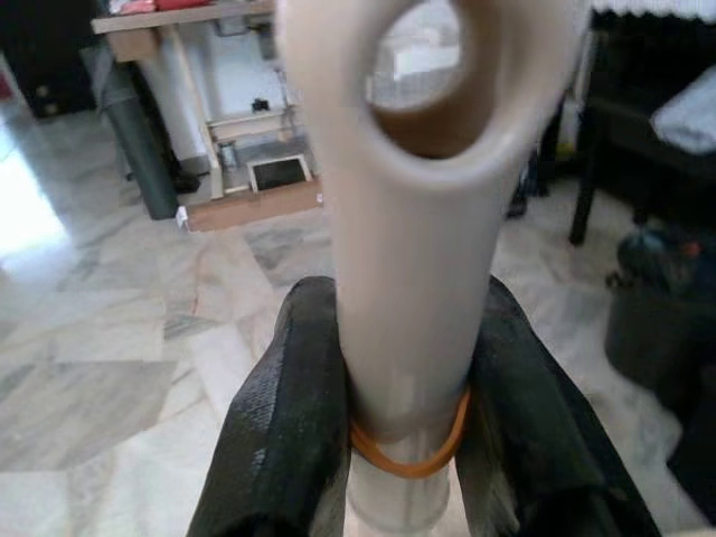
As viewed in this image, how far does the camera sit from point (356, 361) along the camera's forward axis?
6.4 centimetres

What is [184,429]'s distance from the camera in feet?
3.301

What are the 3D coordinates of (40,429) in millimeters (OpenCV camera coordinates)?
(-740, 377, 1042)

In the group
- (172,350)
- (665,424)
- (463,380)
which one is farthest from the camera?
(172,350)

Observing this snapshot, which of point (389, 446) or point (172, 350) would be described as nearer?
point (389, 446)

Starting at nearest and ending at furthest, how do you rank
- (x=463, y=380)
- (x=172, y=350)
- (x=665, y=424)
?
(x=463, y=380), (x=665, y=424), (x=172, y=350)

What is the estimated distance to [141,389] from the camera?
1105mm

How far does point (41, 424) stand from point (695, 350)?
1.403 metres

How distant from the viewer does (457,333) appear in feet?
0.194

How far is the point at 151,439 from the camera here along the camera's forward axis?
99.3cm

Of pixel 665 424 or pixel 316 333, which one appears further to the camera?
pixel 665 424

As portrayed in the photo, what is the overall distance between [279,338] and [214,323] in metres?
1.277

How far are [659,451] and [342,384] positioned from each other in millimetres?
1033

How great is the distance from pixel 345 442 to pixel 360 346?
0.013 metres

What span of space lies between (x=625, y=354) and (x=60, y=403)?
1.303 metres

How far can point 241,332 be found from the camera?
123.4 centimetres

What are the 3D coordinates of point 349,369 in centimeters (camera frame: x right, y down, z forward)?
(-0.2, 1.5, 6.7)

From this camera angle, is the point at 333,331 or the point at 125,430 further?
the point at 125,430

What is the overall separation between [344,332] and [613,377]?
3.651 feet

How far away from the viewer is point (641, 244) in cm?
96.1

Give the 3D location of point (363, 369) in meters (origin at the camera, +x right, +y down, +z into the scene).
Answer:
(0.000, 0.015, 0.064)

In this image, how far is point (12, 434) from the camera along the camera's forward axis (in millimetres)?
1035

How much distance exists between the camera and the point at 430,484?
0.085 meters
